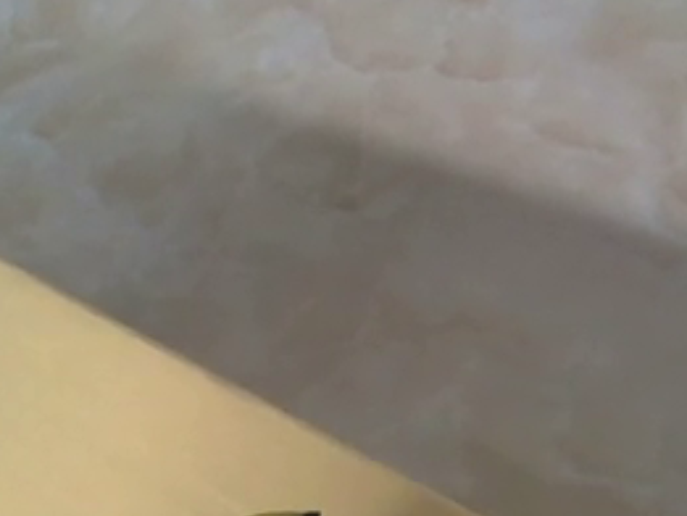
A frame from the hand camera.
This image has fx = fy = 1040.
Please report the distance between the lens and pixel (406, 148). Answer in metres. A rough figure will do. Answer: 0.26 metres
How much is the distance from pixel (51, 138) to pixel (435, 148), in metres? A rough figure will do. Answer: 0.12 metres
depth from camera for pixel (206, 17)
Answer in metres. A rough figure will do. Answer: 0.32 metres
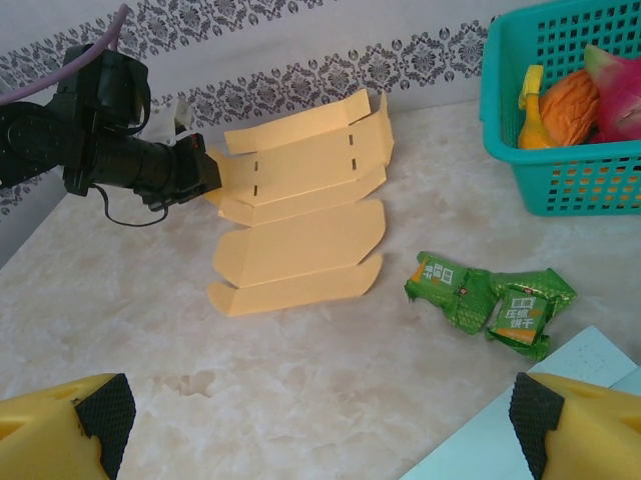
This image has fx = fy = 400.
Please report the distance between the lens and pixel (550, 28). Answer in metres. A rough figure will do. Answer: 0.43 metres
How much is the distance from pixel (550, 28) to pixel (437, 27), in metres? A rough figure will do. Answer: 0.12 metres
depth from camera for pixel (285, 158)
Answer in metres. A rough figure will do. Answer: 0.57 metres
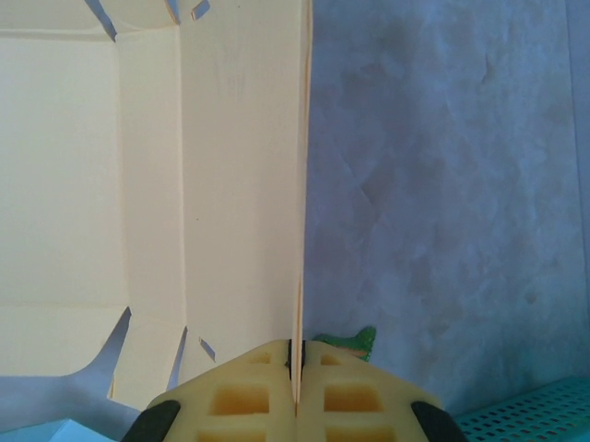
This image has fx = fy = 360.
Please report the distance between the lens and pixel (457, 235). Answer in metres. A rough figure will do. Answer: 0.33 metres
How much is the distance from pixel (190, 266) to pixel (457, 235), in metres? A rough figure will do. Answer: 0.25 metres
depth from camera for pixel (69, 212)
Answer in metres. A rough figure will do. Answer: 0.17 metres
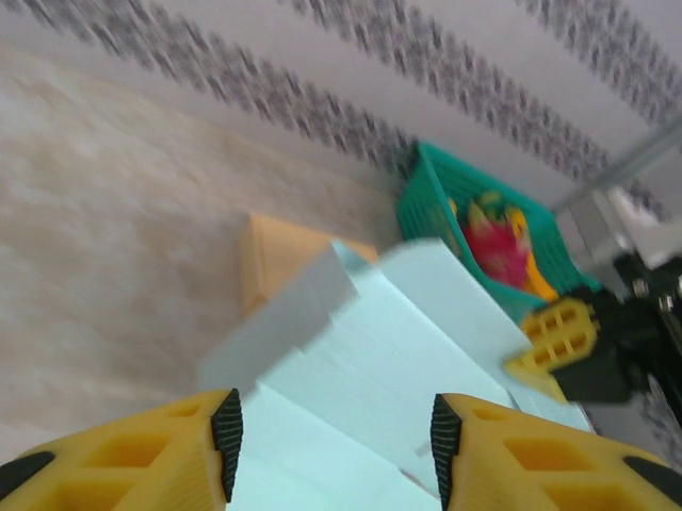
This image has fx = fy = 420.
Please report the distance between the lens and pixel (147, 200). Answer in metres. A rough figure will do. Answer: 0.40 metres
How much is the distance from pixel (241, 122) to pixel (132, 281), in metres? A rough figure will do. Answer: 0.28 metres
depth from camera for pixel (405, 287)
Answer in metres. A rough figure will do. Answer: 0.23 metres
